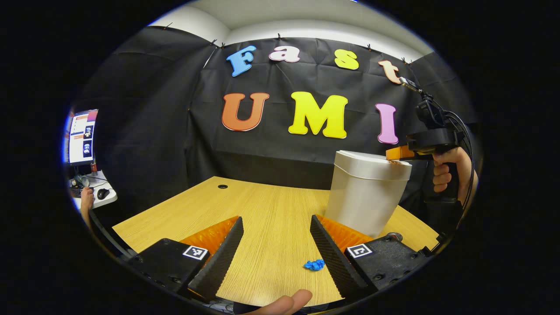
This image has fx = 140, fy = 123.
- measured distance the crumpled paper at (314, 264) to the point at (284, 179): 56.1cm
- depth at the crumpled paper at (314, 264): 22.0cm
- farther from lens, the point at (284, 179) or the point at (378, 243): the point at (284, 179)
